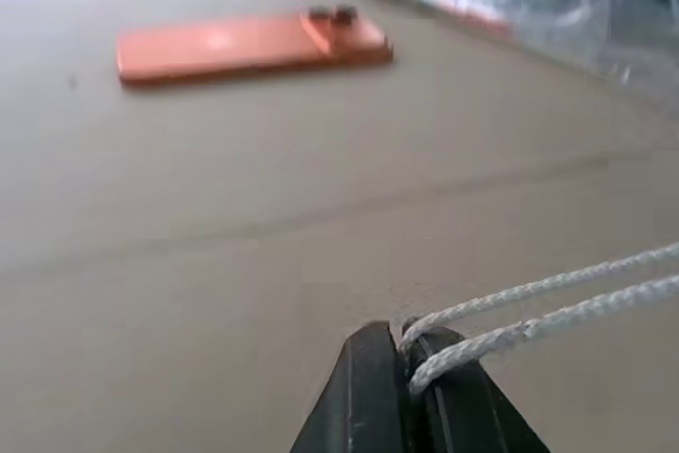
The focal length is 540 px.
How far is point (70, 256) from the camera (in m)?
0.221
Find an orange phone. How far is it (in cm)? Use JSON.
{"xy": [320, 37], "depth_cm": 36.7}
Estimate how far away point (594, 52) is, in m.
0.324
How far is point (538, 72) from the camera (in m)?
0.357
